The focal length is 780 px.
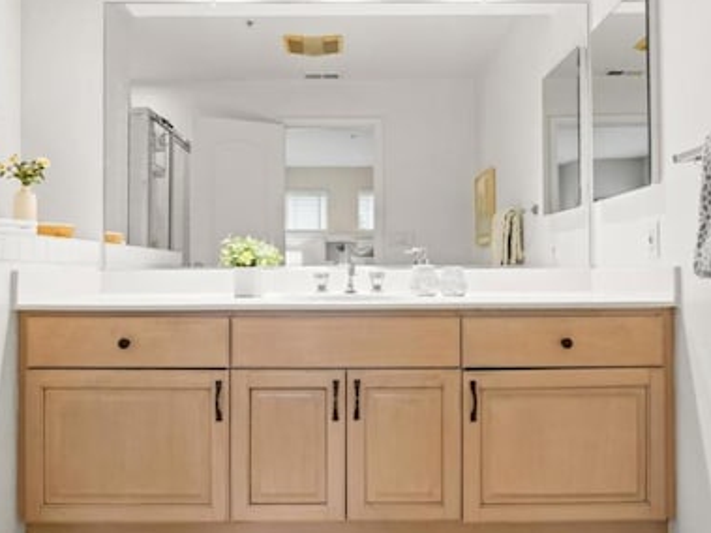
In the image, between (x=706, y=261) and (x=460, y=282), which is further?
(x=460, y=282)

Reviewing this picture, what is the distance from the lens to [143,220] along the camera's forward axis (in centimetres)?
286

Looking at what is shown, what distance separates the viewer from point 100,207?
2811 mm

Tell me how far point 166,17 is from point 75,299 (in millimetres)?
1106

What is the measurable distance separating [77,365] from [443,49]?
5.46ft

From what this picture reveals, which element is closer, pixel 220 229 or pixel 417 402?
pixel 417 402

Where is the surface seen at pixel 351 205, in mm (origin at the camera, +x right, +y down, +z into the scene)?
(-14, -221, 2811)

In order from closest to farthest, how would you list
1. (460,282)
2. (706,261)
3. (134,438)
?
(706,261), (134,438), (460,282)

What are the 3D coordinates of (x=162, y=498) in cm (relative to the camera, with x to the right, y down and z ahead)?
(-56, 67, 223)

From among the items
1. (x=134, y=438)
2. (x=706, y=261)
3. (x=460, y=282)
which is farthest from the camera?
(x=460, y=282)

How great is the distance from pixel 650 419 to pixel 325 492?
967 millimetres

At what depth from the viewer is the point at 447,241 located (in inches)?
111

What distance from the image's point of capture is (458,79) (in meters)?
2.82

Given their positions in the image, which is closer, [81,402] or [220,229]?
[81,402]

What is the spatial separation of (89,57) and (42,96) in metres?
0.22

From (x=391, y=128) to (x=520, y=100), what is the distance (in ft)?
1.59

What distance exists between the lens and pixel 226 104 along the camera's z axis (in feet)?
9.20

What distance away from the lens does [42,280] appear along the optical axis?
7.76 ft

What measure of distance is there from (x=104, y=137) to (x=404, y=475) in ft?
5.28

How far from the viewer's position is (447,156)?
283 cm

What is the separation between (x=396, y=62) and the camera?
9.31 ft

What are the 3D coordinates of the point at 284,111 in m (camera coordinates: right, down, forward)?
(-0.26, -0.56, 2.81)

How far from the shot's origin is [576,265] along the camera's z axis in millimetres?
2853
